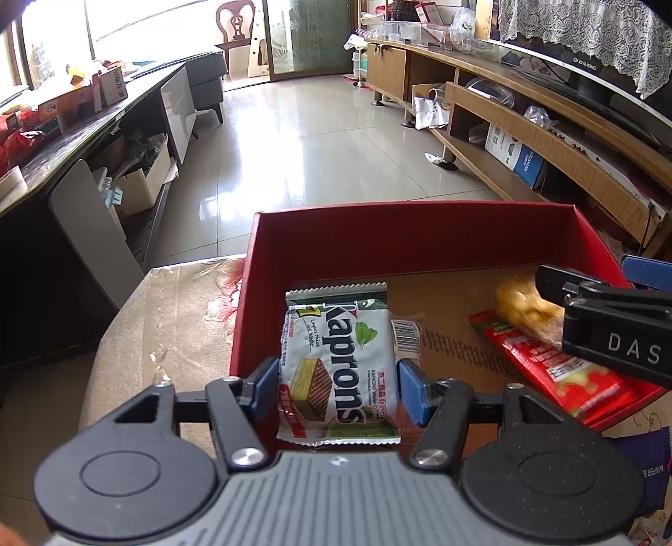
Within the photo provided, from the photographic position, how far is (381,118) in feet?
4.255

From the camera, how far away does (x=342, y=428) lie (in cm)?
13.1

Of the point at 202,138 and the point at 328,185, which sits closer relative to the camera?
the point at 328,185

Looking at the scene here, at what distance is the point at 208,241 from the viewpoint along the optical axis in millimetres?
736

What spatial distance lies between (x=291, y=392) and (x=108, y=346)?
203 millimetres

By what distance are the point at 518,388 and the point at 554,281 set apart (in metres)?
0.076

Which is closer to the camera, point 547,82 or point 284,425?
point 284,425

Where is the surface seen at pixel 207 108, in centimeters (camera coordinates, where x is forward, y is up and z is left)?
(124.1, 89.9, 64.3)

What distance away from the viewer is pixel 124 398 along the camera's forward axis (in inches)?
7.60

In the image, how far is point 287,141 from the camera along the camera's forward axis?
1.135 metres

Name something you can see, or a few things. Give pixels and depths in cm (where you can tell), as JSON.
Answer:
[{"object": "long red snack pack", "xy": [559, 374], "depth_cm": 14.6}, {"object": "bread bag", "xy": [521, 307], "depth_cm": 18.7}, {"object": "red box", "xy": [399, 210], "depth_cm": 21.9}, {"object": "dark cluttered counter", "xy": [84, 135]}, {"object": "floral cloth", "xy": [181, 319], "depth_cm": 23.8}, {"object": "wooden TV cabinet", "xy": [525, 126], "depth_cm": 51.4}]

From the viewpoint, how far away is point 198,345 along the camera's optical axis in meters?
0.224

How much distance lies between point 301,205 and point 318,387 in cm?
75.0

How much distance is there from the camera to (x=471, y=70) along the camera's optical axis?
591 mm

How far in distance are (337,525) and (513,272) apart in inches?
10.78

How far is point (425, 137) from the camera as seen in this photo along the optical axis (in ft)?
3.716

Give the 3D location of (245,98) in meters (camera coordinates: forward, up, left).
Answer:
(1.694, 1.260, 0.607)

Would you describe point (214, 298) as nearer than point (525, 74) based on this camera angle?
Yes
